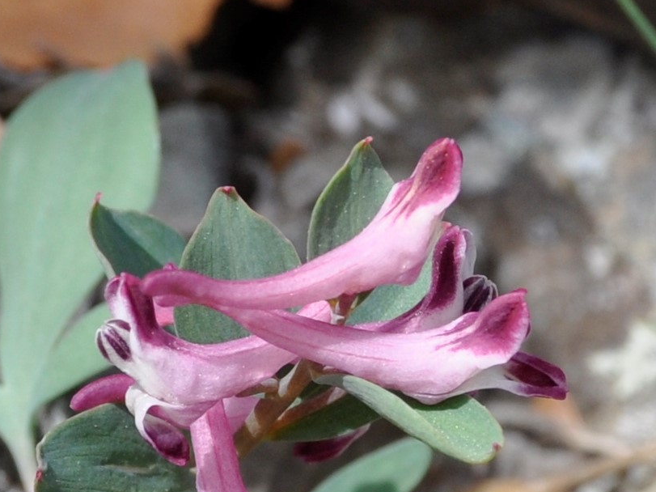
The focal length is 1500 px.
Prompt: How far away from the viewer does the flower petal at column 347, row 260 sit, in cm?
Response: Roughly 7.8 cm.

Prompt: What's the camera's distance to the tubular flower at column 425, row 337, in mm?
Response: 79 mm, roughly.

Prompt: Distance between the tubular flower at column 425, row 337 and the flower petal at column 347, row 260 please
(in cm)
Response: Around 0.6 cm, point to point.

